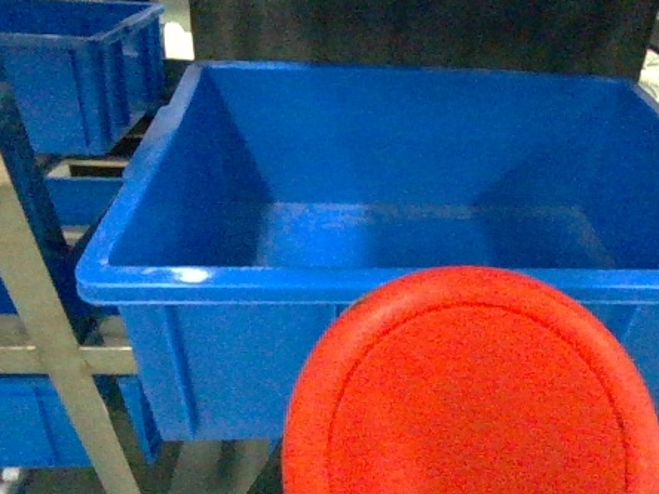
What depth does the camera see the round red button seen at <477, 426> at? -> 65 millimeters, roughly.
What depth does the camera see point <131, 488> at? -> 751 millimeters, roughly.
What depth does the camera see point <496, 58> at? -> 619 millimeters, roughly.
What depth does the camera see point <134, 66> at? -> 967 millimeters, roughly.
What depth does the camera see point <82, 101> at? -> 845 millimeters, roughly.
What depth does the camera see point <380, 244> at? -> 652 millimeters, roughly.
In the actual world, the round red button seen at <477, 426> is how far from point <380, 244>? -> Roughly 589 millimeters in a straight line.
